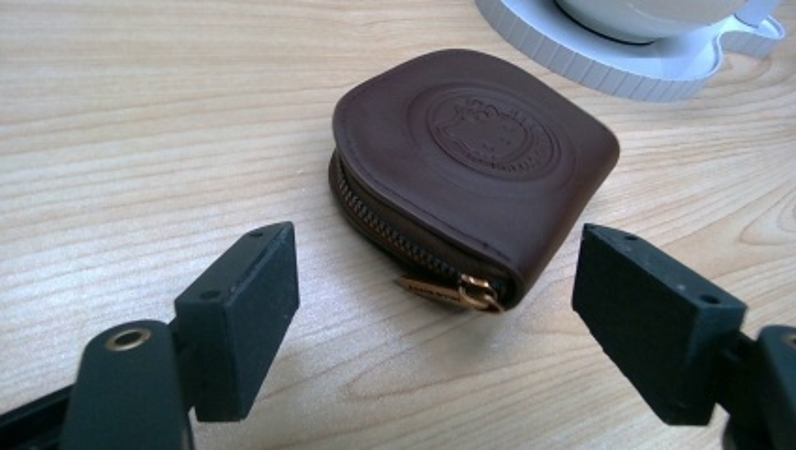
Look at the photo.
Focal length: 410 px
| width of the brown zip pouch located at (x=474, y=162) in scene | 8.4 centimeters |
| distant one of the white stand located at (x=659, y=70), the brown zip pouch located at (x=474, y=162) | the white stand |
